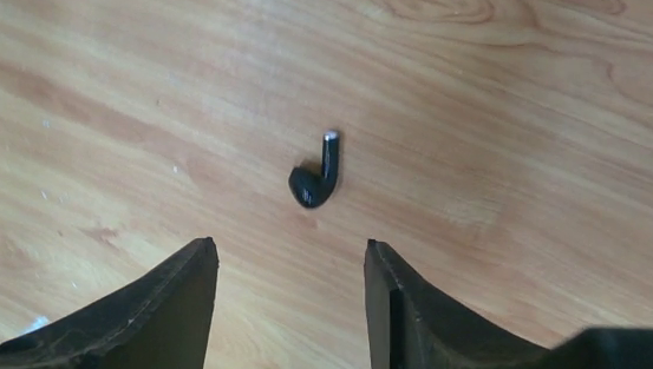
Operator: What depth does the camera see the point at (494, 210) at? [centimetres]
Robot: The depth at the point at (494, 210) is 19.4 centimeters.
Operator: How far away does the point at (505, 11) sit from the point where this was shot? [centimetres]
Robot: Measured from the camera, the point at (505, 11) is 16.6 centimeters away.
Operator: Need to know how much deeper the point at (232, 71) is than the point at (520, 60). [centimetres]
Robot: The offset in depth of the point at (232, 71) relative to the point at (520, 60) is 2.8 centimeters.
